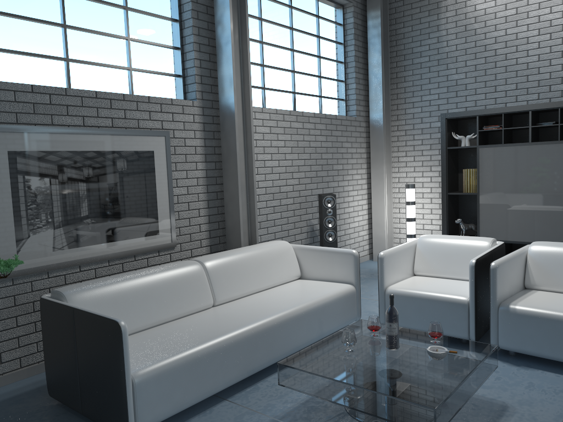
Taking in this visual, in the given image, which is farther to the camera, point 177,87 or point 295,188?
point 295,188

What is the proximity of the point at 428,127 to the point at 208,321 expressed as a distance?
4466 millimetres

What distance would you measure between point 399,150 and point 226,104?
3156 millimetres

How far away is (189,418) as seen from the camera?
2709 mm

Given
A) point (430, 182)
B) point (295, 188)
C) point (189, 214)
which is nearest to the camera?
point (189, 214)

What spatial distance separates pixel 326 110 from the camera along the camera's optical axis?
6.38 m

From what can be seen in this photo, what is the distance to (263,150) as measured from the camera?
516cm

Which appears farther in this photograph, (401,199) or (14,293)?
(401,199)

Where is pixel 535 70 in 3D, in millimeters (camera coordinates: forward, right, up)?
(5607, 2924, 1615)

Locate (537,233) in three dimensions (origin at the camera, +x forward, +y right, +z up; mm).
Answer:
(5222, 2741, -238)

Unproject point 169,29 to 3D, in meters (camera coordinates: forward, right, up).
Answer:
(4.43, -1.02, 1.65)

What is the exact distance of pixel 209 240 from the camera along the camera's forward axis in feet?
15.1

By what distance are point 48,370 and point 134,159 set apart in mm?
1735

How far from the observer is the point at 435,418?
2116mm

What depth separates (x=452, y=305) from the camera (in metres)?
3.55

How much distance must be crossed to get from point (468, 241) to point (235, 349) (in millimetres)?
2262

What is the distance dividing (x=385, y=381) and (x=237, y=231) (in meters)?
2.42

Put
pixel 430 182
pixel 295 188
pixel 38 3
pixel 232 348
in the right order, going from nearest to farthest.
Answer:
1. pixel 232 348
2. pixel 38 3
3. pixel 295 188
4. pixel 430 182

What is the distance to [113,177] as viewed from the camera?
12.5 ft

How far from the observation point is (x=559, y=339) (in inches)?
121

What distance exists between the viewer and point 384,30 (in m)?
6.63

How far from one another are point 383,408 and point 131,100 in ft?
9.71

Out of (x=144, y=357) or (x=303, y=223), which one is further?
(x=303, y=223)
